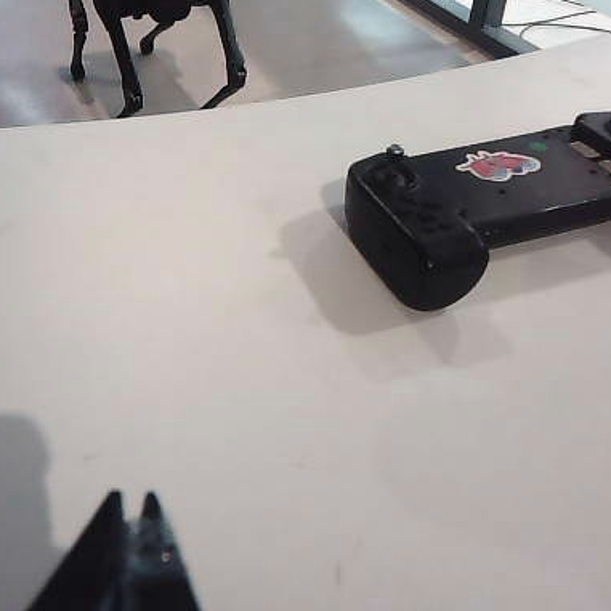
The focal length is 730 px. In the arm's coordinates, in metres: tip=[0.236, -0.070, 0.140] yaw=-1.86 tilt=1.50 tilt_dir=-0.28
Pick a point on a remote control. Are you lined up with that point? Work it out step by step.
Remote control: at (523, 196)
Spot straight below the gripper: below the image
Offset right in the image ~ 0.185 m
Offset up in the image ~ 0.312 m
Image right, in the arm's axes = (cos(yaw), sin(yaw)) = (cos(-1.86), sin(-1.86)) = (-0.285, -0.958)
Image up, in the arm's axes = (-sin(yaw), cos(yaw)) = (0.958, -0.285)
Move = offset right * image right + offset up * image up = 0.185 * (-0.285, -0.958) + 0.312 * (0.958, -0.285) = (0.246, -0.266) m
Target = tip + move = (0.236, -0.070) + (0.246, -0.266) = (0.482, -0.336) m
Length of the move = sqrt(0.246**2 + (-0.266)**2) = 0.362 m
Lined up (within 0.02 m)? 0.362 >= 0.02, so no
